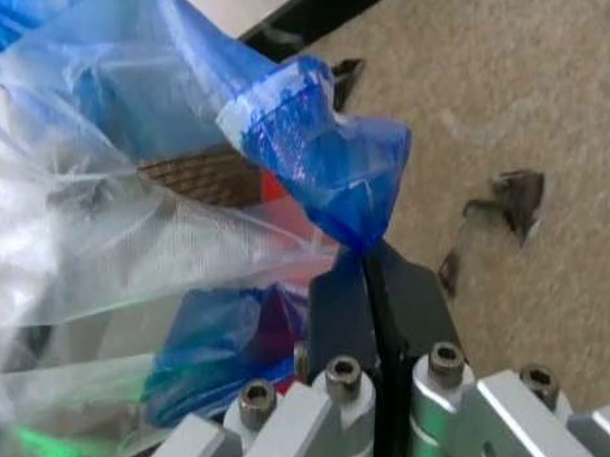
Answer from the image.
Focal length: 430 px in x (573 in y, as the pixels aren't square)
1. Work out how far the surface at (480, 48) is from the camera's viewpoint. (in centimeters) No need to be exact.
39 centimeters
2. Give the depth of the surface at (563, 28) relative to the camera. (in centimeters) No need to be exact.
35 centimeters
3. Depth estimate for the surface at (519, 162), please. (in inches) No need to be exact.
13 inches
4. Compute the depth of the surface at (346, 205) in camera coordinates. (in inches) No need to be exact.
5 inches
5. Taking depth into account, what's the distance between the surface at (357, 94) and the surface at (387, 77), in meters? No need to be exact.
0.04 meters
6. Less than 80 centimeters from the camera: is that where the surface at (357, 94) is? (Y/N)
Y
